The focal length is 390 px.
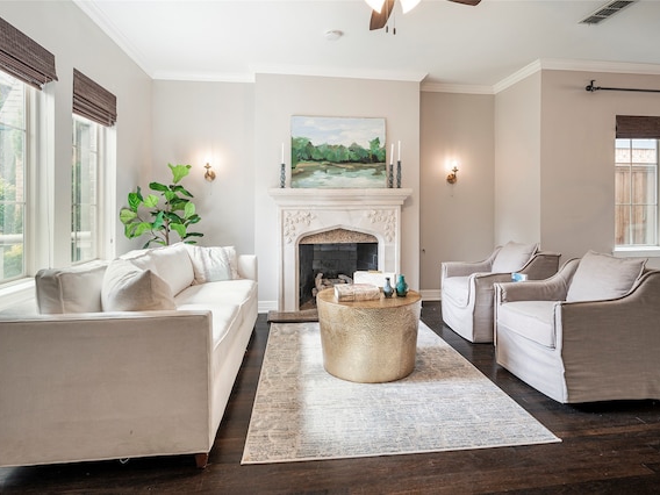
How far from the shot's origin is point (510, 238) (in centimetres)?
516

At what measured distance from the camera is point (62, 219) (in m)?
3.01

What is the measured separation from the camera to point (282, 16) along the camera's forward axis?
11.6 feet

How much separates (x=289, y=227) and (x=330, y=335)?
7.24ft

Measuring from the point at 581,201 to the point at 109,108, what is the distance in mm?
5251

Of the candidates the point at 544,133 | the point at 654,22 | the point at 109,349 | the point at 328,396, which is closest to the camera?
the point at 109,349

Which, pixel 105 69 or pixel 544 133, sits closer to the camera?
pixel 105 69

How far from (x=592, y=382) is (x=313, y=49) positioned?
393 cm

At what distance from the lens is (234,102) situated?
507 cm

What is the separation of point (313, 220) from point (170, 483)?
3.36m

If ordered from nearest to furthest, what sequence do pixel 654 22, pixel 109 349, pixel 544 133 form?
pixel 109 349 < pixel 654 22 < pixel 544 133

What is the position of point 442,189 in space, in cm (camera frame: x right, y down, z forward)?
(157, -80, 542)

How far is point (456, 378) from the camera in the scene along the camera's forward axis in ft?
9.03

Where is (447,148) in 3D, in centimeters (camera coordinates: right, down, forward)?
(165, -139, 541)

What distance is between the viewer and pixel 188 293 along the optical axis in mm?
3406

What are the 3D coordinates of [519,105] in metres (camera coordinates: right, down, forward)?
(2.43, -1.82, 4.93)

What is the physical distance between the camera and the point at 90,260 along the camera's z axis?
3.81 meters

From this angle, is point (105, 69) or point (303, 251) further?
point (303, 251)

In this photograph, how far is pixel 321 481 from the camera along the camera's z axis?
171 centimetres

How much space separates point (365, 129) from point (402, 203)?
3.43ft

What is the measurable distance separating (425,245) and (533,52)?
8.53 ft

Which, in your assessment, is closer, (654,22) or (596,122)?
(654,22)

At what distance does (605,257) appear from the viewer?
2.78m
